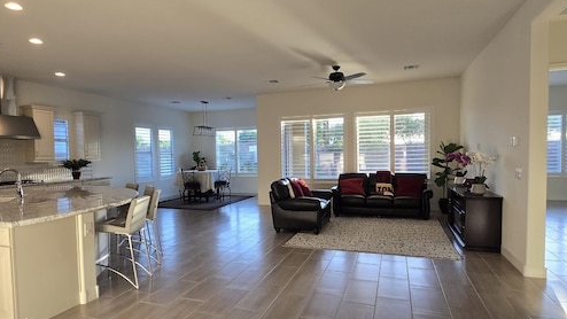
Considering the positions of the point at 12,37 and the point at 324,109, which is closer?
the point at 12,37

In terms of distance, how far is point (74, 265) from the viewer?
10.2 feet

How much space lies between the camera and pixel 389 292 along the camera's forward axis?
3431 mm

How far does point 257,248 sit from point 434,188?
4838 mm

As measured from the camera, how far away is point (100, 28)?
4.17m

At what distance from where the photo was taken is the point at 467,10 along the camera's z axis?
13.8 feet

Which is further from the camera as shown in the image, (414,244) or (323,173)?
(323,173)

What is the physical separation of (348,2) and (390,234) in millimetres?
3618

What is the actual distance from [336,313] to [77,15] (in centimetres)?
407

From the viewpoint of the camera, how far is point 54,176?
7233 millimetres

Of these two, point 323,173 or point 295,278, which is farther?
point 323,173

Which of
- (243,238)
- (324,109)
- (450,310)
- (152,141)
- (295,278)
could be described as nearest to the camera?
(450,310)

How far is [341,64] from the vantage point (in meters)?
6.45

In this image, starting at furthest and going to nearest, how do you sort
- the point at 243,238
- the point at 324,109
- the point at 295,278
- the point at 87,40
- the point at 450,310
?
1. the point at 324,109
2. the point at 243,238
3. the point at 87,40
4. the point at 295,278
5. the point at 450,310

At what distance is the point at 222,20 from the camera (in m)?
4.11

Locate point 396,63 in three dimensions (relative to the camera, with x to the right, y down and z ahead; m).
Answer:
(2.03, -1.72, 6.47)

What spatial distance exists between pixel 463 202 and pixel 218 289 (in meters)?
3.62

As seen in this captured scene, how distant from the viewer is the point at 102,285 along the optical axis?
12.0 feet

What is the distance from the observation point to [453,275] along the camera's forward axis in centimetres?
386

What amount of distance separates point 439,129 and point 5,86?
8.68 meters

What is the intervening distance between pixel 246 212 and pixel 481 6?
5874mm

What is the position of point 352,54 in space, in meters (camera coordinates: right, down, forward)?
(1.12, -1.71, 5.82)

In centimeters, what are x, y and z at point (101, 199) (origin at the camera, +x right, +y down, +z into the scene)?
(-204, 44, 377)
